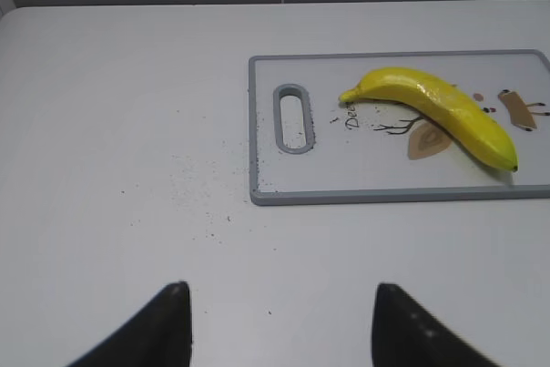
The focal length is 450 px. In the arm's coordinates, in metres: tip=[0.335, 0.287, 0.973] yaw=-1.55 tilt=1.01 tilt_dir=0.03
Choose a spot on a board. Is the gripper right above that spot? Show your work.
Board: at (400, 191)
Where the gripper would land: below the image
Error right in the image ≈ 0.111 m
Error up in the image ≈ 0.211 m
Image right, in the arm's axes = (cos(yaw), sin(yaw)) = (cos(-1.55), sin(-1.55)) = (0.021, -1.000)
Image up, in the arm's axes = (-sin(yaw), cos(yaw)) = (1.000, 0.021)
Move = error right × image right + error up × image up = 0.111 × (0.021, -1.000) + 0.211 × (1.000, 0.021) = (0.213, -0.107) m
Goal = tip + move = (0.335, 0.287) + (0.213, -0.107) = (0.548, 0.180) m
Length of the move = √(0.213² + (-0.107)²) = 0.238 m
Lined up (within 0.02 m)? 0.238 ≥ 0.02, so no
